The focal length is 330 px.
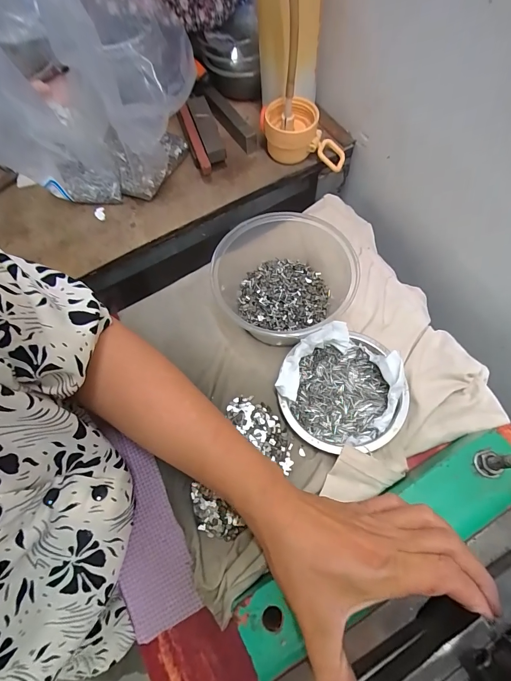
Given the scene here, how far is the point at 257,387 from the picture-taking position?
0.35m

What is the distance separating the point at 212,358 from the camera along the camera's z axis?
0.36m

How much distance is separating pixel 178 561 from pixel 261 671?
0.345 feet

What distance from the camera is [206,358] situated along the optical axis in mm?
361

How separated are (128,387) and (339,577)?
185mm

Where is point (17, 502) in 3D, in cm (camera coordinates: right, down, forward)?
(-15.2, 10.3, 21.2)

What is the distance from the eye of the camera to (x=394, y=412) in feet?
1.04

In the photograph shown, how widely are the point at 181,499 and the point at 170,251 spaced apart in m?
0.31

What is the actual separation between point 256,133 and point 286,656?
521 mm

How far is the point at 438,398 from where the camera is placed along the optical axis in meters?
0.32

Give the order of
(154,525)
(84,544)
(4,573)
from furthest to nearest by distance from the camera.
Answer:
1. (154,525)
2. (84,544)
3. (4,573)

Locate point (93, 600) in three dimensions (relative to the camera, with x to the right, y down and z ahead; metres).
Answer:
(-0.129, 0.207, 0.263)

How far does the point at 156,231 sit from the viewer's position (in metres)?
0.40

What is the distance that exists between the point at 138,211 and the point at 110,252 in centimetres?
6.8

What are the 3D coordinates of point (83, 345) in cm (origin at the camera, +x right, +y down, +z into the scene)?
(-11.8, 0.3, 22.8)

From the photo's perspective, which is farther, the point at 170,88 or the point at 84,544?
the point at 170,88

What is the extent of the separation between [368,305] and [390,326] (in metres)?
0.04

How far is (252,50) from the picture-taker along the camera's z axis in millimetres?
407

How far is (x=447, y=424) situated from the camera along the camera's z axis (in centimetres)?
32.5

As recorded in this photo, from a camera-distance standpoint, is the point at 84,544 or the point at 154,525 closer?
the point at 84,544

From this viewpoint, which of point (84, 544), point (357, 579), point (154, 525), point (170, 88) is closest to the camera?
point (357, 579)

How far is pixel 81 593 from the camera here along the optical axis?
260mm

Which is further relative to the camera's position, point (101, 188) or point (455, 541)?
point (101, 188)
